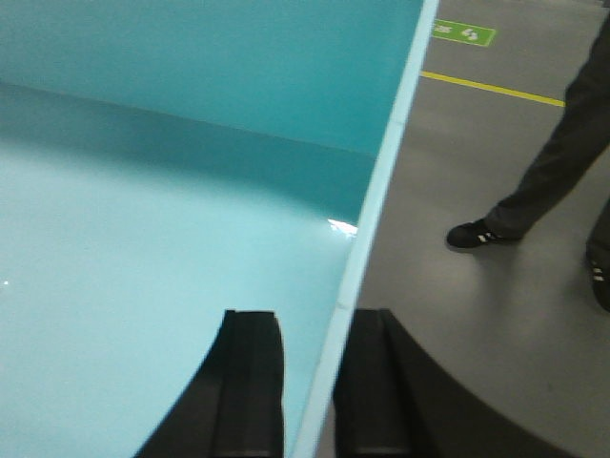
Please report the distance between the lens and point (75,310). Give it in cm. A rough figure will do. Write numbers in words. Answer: twenty-one centimetres
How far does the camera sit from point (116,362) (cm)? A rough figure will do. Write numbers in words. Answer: twenty centimetres
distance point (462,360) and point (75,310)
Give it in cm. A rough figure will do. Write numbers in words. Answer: one hundred twenty-three centimetres
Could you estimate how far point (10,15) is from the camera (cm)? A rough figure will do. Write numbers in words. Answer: twenty-two centimetres
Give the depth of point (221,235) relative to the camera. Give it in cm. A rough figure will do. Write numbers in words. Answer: twenty-two centimetres
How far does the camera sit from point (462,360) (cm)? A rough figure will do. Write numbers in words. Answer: one hundred twenty-six centimetres
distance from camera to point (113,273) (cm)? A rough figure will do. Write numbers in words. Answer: twenty-one centimetres
